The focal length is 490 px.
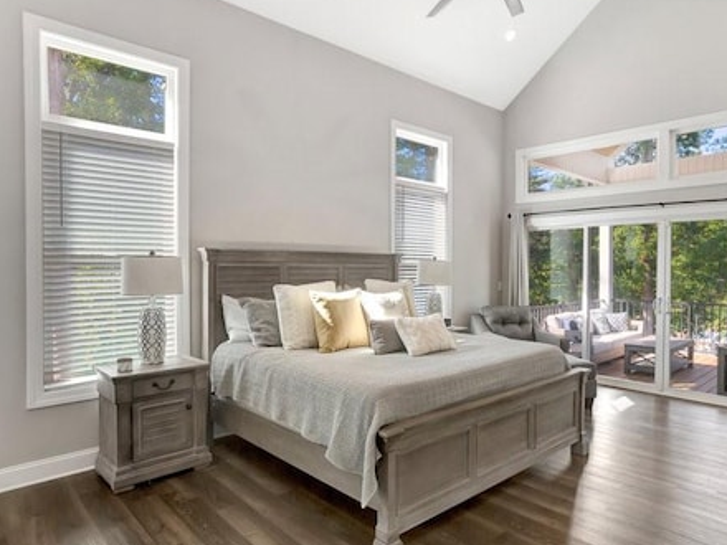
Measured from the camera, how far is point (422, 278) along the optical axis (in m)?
5.10

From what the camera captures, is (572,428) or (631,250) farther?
(631,250)

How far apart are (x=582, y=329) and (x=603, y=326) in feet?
0.87

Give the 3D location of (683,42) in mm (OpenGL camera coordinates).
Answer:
(3463, 2489, -5082)

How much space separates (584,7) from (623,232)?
272cm

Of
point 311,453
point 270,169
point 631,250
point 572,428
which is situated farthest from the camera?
point 631,250

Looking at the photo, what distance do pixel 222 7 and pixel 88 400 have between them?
3.24 m

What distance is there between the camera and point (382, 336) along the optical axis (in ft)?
11.1

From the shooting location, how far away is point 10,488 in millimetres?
3178

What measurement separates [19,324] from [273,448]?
1.81 meters

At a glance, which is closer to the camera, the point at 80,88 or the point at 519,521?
the point at 519,521

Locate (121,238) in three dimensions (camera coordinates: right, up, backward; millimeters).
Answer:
(-1754, 246, -3643)

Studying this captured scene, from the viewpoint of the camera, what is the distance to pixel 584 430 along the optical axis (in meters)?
3.60

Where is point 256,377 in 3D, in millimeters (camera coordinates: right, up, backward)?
(-703, -702, -3286)

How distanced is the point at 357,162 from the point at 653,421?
3.80 m

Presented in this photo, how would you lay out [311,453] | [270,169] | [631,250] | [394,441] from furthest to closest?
[631,250] → [270,169] → [311,453] → [394,441]

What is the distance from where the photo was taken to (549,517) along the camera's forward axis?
8.81 ft

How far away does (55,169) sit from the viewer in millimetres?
3373

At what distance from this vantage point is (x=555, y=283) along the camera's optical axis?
6.25 meters

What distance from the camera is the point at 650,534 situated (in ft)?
8.14

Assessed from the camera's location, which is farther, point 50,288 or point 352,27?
point 352,27

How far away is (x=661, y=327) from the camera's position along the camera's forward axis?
5.32 m

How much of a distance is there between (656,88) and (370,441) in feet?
17.3
